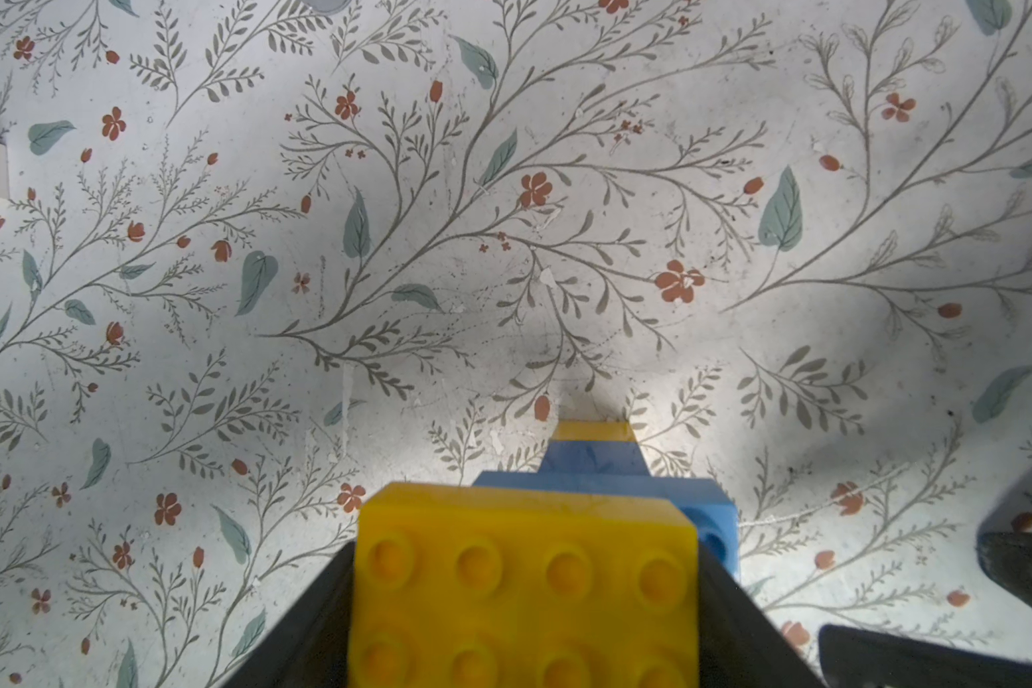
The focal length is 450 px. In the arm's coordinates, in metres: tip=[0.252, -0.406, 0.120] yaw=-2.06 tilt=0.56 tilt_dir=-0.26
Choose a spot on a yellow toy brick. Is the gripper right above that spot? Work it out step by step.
Yellow toy brick: pixel (527, 597)
Going straight down, the gripper lands at: (516, 561)
Error right in the image ≈ 0.004 m
Error up in the image ≈ 0.002 m
Image right, in the arm's axes = (cos(yaw), sin(yaw)) = (cos(-2.06), sin(-2.06)) = (-0.470, -0.883)
Image up, in the arm's axes = (-sin(yaw), cos(yaw)) = (0.883, -0.470)
Move = error right × image right + error up × image up = 0.004 × (-0.470, -0.883) + 0.002 × (0.883, -0.470) = (0.000, -0.004) m
Target = tip + move = (0.252, -0.406) + (0.000, -0.004) = (0.252, -0.410) m
Length of the move = √(0.000² + (-0.004)²) = 0.004 m
Lined up (within 0.02 m)? 0.004 < 0.02, so yes
